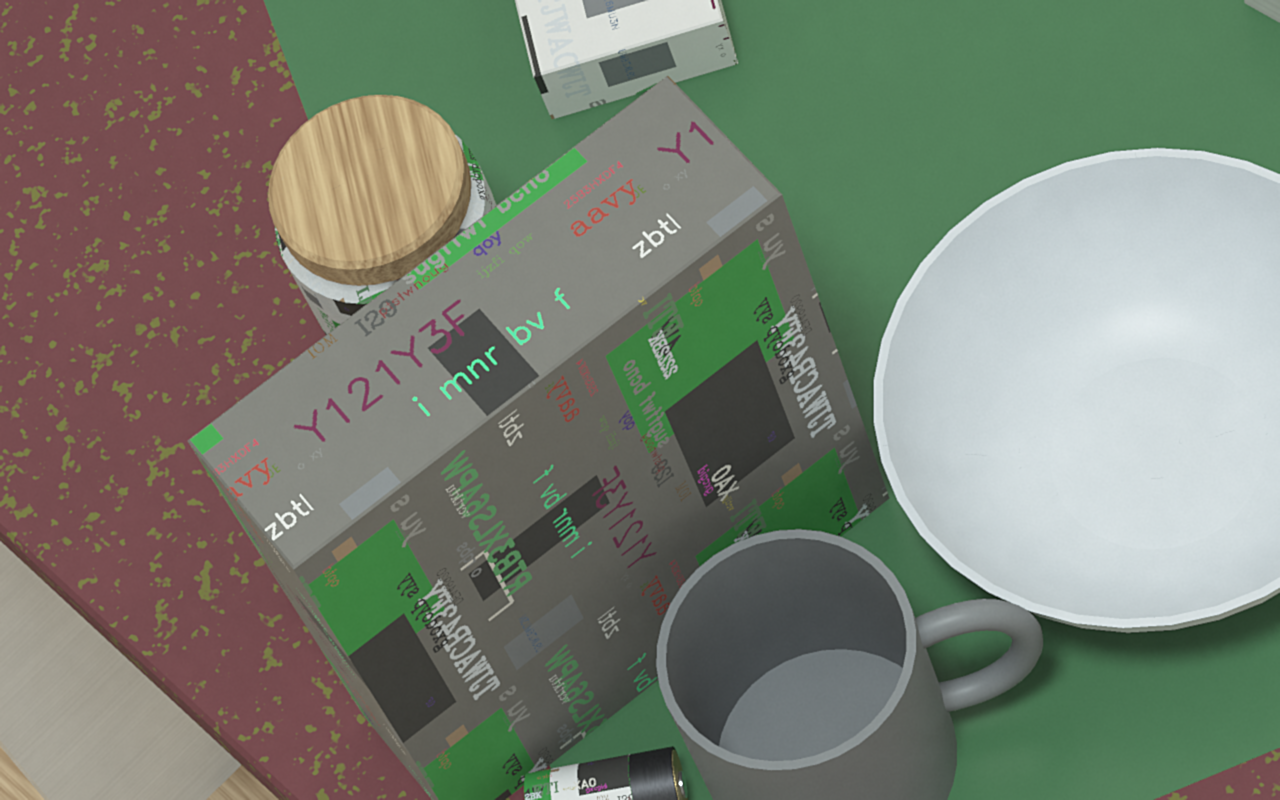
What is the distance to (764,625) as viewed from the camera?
1.473m

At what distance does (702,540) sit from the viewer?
146.2 centimetres

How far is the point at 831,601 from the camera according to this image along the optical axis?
1.463 meters

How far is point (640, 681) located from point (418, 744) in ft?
0.318

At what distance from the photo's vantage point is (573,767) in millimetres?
1477

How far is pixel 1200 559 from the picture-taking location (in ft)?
4.869

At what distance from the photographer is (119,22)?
1.684 meters

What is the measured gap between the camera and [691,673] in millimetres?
1448

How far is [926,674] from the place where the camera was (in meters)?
1.417

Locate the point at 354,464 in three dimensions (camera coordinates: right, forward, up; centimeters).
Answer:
(-8.4, 133.2, -1.9)

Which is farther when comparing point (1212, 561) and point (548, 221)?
point (1212, 561)

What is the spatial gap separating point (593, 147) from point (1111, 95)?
280mm

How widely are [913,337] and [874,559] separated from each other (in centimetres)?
11.2

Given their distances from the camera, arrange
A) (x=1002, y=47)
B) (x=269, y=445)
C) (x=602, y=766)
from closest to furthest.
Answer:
(x=269, y=445) → (x=602, y=766) → (x=1002, y=47)

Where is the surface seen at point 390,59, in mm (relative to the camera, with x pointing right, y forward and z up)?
(-91, 1651, 125)

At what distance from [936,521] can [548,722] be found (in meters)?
0.144

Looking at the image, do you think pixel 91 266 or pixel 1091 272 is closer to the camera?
pixel 1091 272
